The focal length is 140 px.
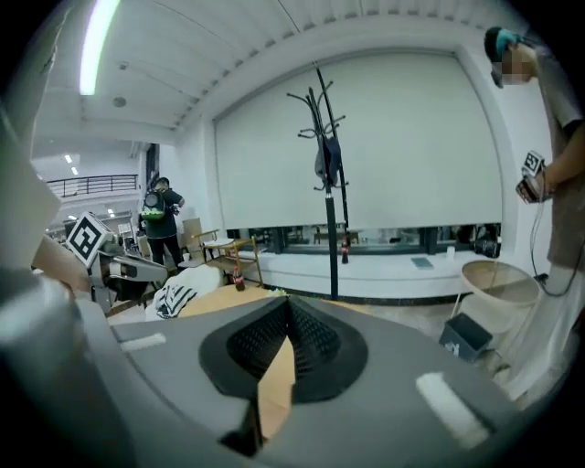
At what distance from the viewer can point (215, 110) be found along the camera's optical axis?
62.23 inches

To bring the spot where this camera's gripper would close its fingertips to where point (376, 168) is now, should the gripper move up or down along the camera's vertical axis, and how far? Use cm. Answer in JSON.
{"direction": "up", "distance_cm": 56.1}

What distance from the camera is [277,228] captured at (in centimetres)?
163.2

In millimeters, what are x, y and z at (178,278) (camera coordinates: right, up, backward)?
(-1211, -563, -1226)

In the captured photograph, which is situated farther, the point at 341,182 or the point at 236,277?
the point at 341,182

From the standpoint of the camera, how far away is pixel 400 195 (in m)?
0.983

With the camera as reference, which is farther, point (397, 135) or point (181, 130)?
point (181, 130)

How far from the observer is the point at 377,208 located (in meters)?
1.093

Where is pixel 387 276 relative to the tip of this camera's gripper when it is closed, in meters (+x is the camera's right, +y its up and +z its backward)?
(0.803, -0.352, -0.853)

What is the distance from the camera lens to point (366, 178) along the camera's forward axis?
43.07 inches

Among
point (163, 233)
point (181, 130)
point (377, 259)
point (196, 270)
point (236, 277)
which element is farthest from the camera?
point (181, 130)

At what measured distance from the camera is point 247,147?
159.4 centimetres

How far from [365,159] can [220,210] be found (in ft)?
6.453

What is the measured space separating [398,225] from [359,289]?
2.151ft

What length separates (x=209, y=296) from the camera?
75.9 cm

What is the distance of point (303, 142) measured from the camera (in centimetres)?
128.0

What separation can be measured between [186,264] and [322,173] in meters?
1.815

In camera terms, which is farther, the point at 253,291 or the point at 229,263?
the point at 229,263

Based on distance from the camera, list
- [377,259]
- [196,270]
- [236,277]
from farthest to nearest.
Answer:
[196,270] > [377,259] > [236,277]

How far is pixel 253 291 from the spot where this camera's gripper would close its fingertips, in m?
0.820

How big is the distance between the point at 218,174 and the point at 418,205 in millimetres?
2460

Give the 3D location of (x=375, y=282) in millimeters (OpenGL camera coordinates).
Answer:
(721, -473, -1013)

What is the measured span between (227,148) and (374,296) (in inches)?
98.59

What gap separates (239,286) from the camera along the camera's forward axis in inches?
32.15

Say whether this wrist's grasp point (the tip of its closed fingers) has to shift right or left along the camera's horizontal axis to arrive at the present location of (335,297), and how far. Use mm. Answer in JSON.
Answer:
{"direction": "right", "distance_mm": 328}

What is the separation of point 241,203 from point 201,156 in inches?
39.33

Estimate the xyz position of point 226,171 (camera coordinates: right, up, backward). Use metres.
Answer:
(-0.913, 0.801, -1.822)
